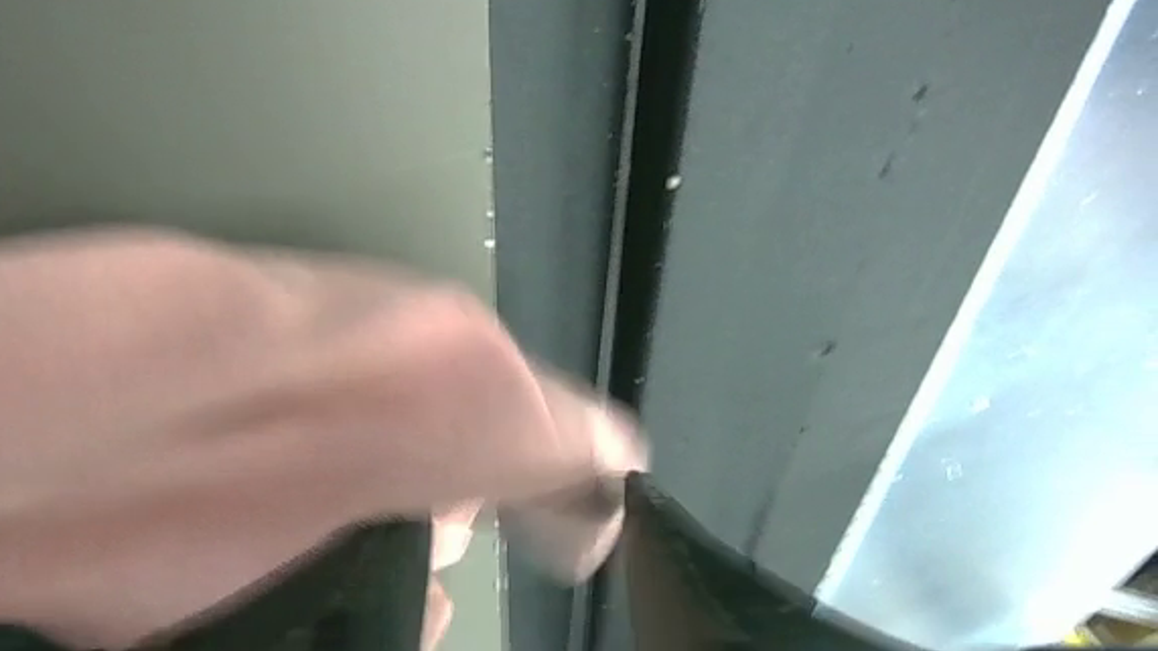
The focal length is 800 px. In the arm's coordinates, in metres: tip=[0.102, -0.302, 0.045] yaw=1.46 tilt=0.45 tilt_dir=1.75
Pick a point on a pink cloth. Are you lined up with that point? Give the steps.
Pink cloth: pixel (118, 420)
Going straight down, the gripper lands at: (524, 494)
Error right in the image: about -0.060 m
Error up in the image: about 0.035 m
Image right, in the arm's axes = (cos(yaw), sin(yaw)) = (cos(1.46), sin(1.46)) = (0.111, 0.994)
Image up, in the arm's axes = (-sin(yaw), cos(yaw)) = (-0.994, 0.111)
Move = error right * image right + error up * image up = -0.060 * (0.111, 0.994) + 0.035 * (-0.994, 0.111) = (-0.041, -0.056) m
Target = tip + move = (0.102, -0.302) + (-0.041, -0.056) = (0.061, -0.358) m
Length of the move = sqrt((-0.041)^2 + (-0.056)^2) = 0.069 m
Lined up (within 0.02 m)? 0.069 >= 0.02, so no
